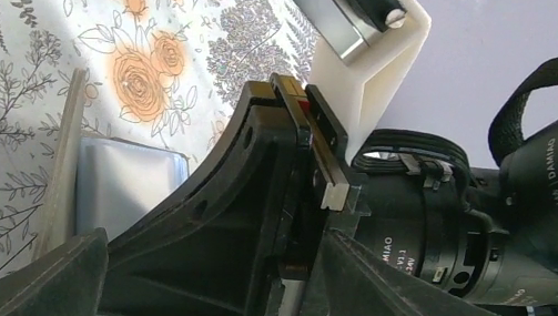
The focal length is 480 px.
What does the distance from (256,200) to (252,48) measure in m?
0.268

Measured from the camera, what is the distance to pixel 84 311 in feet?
0.389

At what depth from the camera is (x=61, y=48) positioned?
0.747 feet

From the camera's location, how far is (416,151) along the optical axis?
188 millimetres

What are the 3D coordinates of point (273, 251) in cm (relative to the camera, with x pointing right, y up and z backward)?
(-0.2, -3.2, -16.6)

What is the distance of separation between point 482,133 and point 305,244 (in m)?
0.566

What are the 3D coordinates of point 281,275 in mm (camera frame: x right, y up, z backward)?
(0, -40, -162)

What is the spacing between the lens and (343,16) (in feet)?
0.463

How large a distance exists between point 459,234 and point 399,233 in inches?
0.87

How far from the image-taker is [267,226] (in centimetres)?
16.1

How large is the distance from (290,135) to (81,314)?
0.258ft

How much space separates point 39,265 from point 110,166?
124 mm

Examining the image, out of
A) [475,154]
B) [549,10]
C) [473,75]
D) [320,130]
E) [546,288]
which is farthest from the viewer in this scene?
[475,154]

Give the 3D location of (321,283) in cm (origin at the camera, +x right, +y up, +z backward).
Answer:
(1.4, -4.2, -16.2)

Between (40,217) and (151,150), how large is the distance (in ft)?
0.228

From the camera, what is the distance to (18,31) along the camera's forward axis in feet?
0.681

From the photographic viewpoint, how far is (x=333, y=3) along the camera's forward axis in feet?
0.457

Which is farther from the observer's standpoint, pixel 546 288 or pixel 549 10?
pixel 549 10

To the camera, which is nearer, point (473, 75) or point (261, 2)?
point (261, 2)

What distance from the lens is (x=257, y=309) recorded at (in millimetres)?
174

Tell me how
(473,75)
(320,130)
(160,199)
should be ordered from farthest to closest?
1. (473,75)
2. (160,199)
3. (320,130)

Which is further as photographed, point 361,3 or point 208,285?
point 208,285

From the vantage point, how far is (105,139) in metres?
0.239
